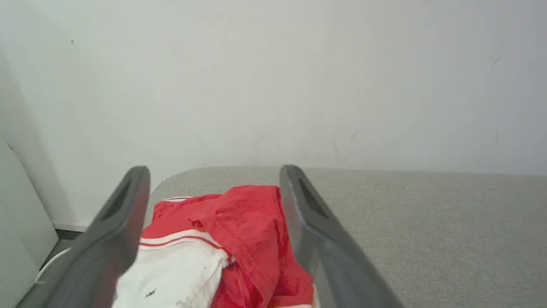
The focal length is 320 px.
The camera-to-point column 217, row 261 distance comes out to 28.8 centimeters.
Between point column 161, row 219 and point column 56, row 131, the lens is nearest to point column 161, row 219.
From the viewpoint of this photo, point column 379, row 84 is 58.7 centimeters away.
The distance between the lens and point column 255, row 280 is 27.0 centimeters.
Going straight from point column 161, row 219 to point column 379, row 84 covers 42.5 centimeters.
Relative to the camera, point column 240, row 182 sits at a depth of 49.7 centimeters.
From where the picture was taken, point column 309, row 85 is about 60.3 centimeters away.
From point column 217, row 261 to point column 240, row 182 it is 21.5 centimeters.
